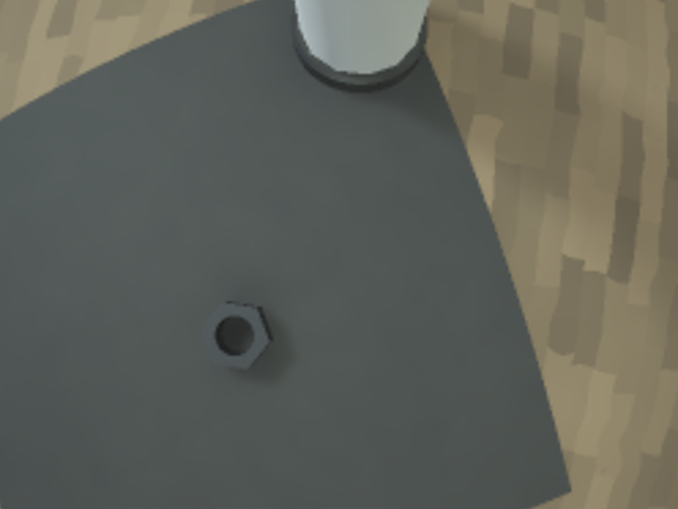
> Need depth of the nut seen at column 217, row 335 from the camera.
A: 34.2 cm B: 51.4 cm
A
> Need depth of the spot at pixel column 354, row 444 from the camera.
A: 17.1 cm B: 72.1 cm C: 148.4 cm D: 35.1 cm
D
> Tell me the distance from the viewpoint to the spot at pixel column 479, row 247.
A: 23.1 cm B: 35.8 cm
B
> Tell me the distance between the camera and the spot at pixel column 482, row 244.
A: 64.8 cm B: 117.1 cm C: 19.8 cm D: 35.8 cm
D
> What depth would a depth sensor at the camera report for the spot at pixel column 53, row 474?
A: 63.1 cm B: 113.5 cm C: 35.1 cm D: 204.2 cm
C
